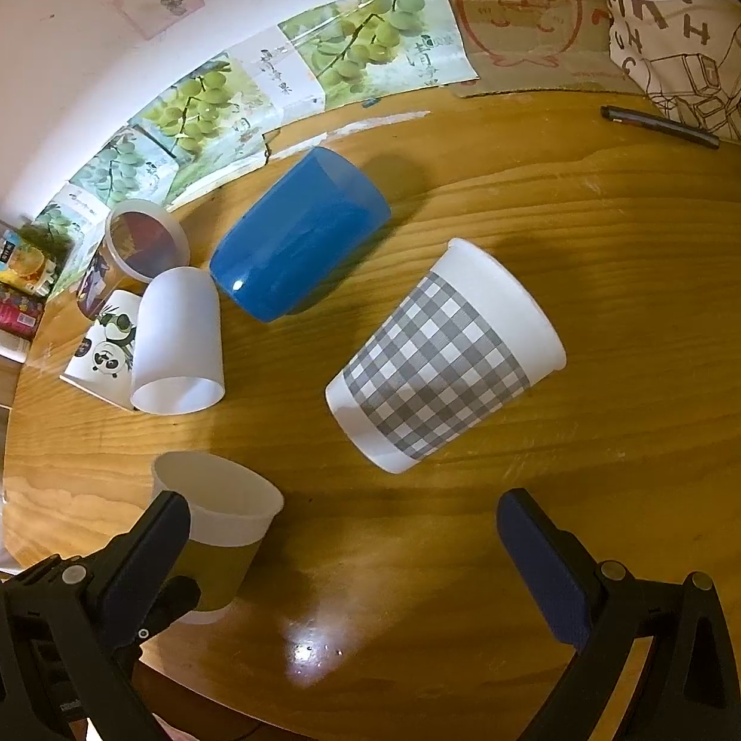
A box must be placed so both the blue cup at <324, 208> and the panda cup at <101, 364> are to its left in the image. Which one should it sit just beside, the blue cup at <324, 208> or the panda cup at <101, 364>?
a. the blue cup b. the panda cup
a. the blue cup
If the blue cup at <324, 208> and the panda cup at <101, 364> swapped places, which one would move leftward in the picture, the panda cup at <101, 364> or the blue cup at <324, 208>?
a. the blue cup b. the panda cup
a. the blue cup
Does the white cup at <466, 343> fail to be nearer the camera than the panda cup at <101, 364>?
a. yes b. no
b. no
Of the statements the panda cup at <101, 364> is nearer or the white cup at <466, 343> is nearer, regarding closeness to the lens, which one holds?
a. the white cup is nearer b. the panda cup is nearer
a. the white cup is nearer
